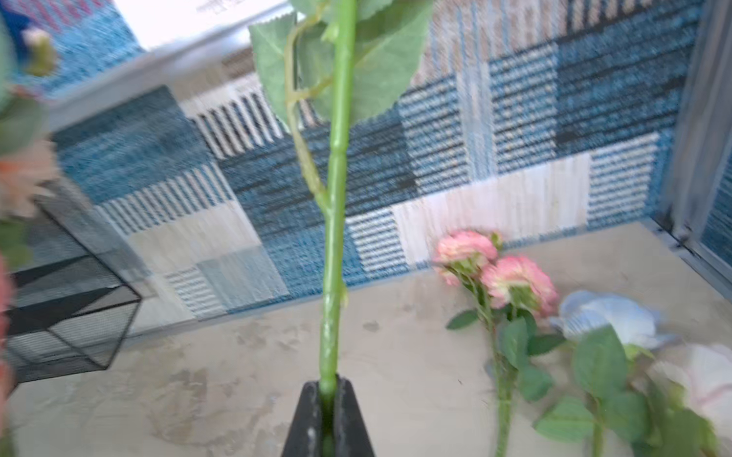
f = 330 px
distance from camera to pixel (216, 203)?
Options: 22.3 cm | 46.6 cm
46.6 cm
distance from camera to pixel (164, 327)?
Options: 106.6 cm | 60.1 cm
60.1 cm
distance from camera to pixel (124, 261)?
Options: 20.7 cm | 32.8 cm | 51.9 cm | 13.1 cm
51.9 cm
